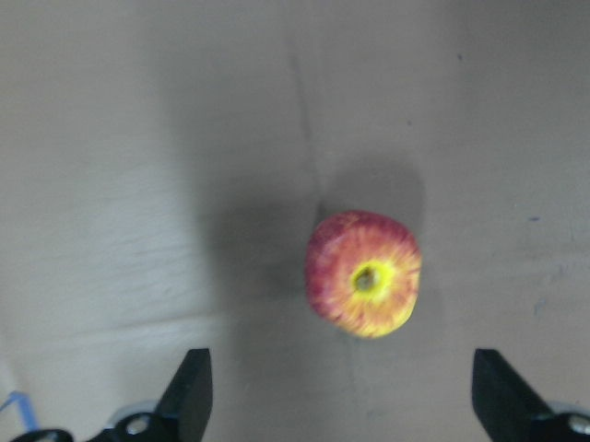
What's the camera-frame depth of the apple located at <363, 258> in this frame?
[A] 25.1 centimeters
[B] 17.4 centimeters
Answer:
A
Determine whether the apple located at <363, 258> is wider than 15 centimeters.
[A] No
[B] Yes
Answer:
A
